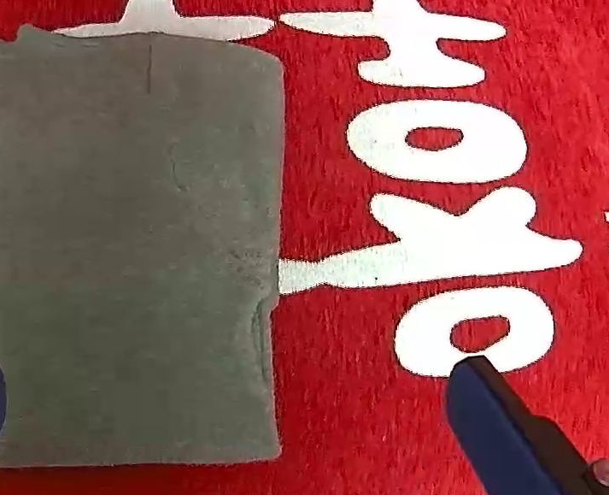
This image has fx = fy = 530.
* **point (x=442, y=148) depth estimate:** 37.3cm
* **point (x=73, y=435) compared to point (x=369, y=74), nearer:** point (x=73, y=435)
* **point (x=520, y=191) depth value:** 37.5cm
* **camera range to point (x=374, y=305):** 34.3cm
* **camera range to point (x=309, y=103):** 36.7cm
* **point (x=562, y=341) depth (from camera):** 35.9cm
